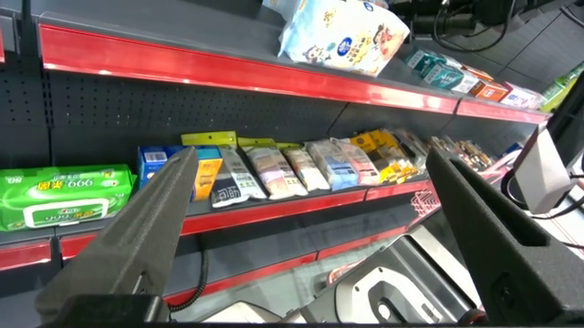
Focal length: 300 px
### The spot at pixel column 472, row 81 is how far from the camera in meters? Roughly is fine.
Roughly 0.8m from the viewpoint.

### The spot at pixel column 338, row 234 is how far from the camera in meters? Roughly is fine.
Roughly 1.4m from the viewpoint.

### The spot at pixel column 286, row 281 is how far from the camera in meters? Roughly is fine.
Roughly 1.3m from the viewpoint.

